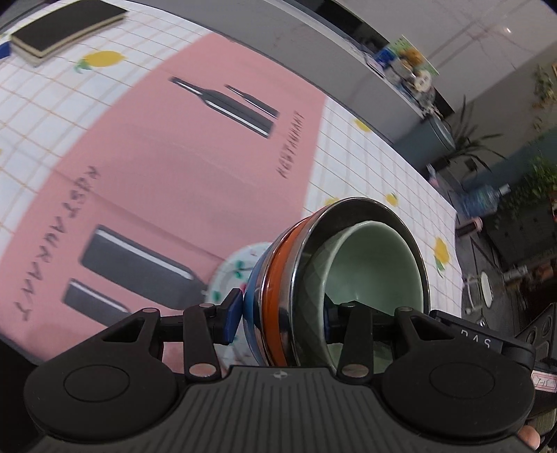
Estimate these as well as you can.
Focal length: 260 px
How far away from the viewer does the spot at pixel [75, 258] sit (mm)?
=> 178 mm
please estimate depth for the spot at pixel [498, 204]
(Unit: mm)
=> 1866 mm
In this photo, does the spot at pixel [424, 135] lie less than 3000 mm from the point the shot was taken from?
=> yes
